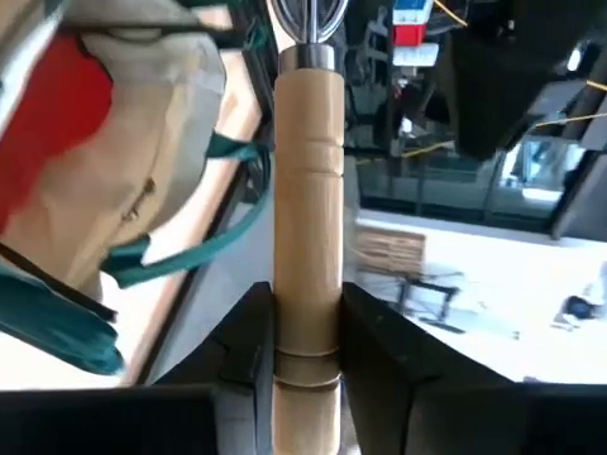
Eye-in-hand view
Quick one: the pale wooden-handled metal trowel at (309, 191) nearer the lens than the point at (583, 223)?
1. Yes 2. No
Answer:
1
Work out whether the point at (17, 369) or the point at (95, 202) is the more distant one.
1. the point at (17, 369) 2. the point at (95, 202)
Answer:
1
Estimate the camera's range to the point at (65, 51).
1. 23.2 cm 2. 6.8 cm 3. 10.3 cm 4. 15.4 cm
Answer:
1
